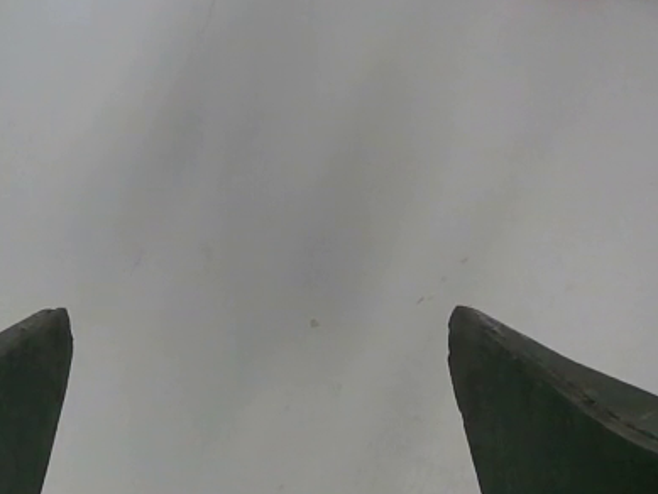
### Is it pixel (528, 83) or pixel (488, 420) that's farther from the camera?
Pixel (528, 83).

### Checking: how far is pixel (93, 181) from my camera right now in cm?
37.0 centimeters.

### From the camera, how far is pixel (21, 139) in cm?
37.7 centimeters.

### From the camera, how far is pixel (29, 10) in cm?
39.0 centimeters.

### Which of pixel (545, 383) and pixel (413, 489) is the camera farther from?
Pixel (413, 489).

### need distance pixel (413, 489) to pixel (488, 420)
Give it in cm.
22.7 centimeters.

